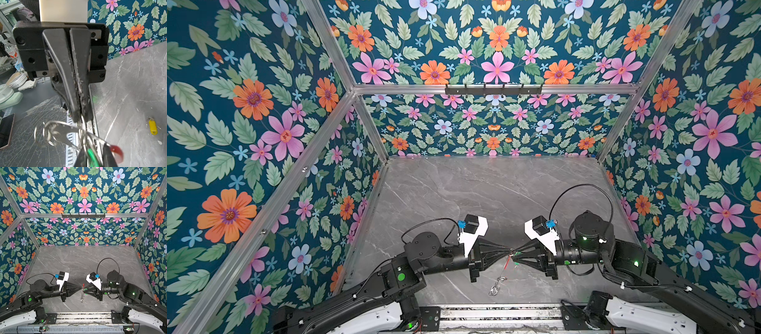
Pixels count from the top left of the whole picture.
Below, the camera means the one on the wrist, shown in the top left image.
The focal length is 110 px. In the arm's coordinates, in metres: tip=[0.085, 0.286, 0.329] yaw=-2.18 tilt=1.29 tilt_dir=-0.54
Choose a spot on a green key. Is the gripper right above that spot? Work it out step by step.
Green key: at (94, 162)
Spot straight below the gripper: (93, 151)
Offset right in the picture ≈ 0.004 m
Offset up in the picture ≈ -0.011 m
Picture right, in the arm's axes = (cos(yaw), sin(yaw)) = (cos(-2.18), sin(-2.18)) = (-0.572, -0.820)
Picture up, in the arm's axes = (-sin(yaw), cos(yaw)) = (0.820, -0.572)
Move = offset right * picture right + offset up * picture up = 0.004 * (-0.572, -0.820) + (-0.011) * (0.820, -0.572) = (-0.011, 0.003) m
Goal = tip + move = (0.085, 0.286) + (-0.011, 0.003) = (0.074, 0.289) m
Length of the move = sqrt((-0.011)^2 + 0.003^2) = 0.011 m
Lined up (within 0.02 m)? 0.011 < 0.02, so yes
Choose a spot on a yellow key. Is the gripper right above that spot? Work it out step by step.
Yellow key: at (152, 127)
Spot straight below the gripper: (93, 151)
Offset right in the picture ≈ 0.128 m
Offset up in the picture ≈ 0.156 m
Picture right, in the arm's axes = (cos(yaw), sin(yaw)) = (cos(-2.18), sin(-2.18)) = (-0.572, -0.820)
Picture up, in the arm's axes = (-sin(yaw), cos(yaw)) = (0.820, -0.572)
Move = offset right * picture right + offset up * picture up = 0.128 * (-0.572, -0.820) + 0.156 * (0.820, -0.572) = (0.055, -0.194) m
Goal = tip + move = (0.085, 0.286) + (0.055, -0.194) = (0.140, 0.092) m
Length of the move = sqrt(0.055^2 + (-0.194)^2) = 0.202 m
Lined up (within 0.02 m)? 0.202 >= 0.02, so no
